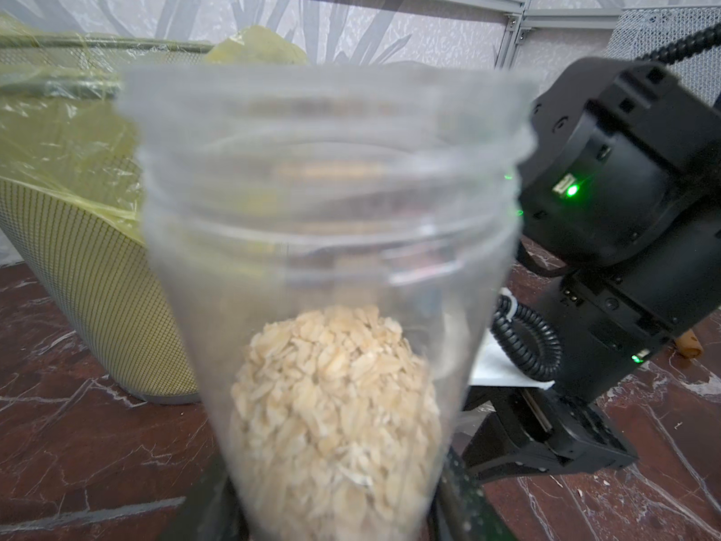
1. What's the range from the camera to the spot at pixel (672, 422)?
Roughly 366 mm.
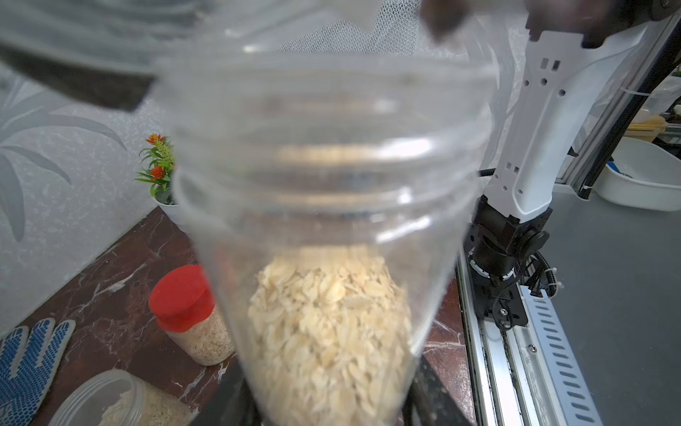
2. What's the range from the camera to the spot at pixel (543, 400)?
Roughly 302 mm.
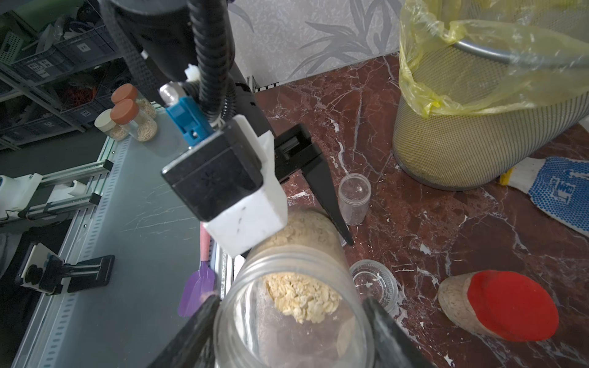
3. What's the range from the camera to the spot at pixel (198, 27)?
Roughly 64 mm.
